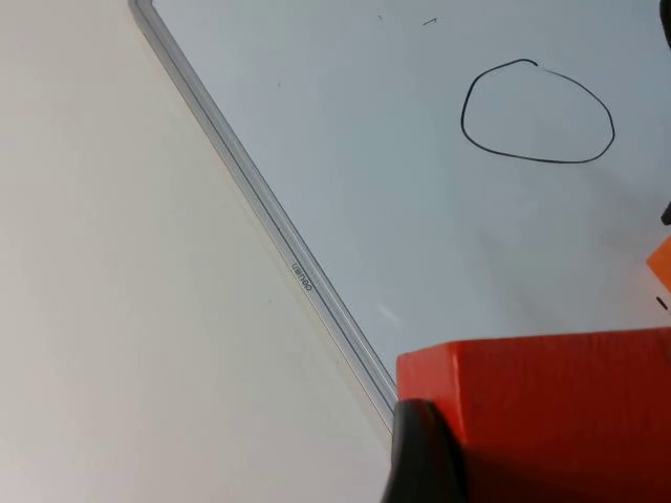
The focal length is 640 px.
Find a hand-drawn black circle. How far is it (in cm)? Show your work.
Location: (539, 110)
Edge pixels: (465, 97), (615, 127)
Apparent span = sqrt((615 - 465)^2 + (127 - 97)^2) = 153 px
Actual span ≈ 10.8 cm
Depth = focal length * actual span / apparent span = 640 * 10.8 / 153 = 45.2 cm
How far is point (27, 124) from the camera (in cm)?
48.4
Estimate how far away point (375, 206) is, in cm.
44.1
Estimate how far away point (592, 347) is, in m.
0.11
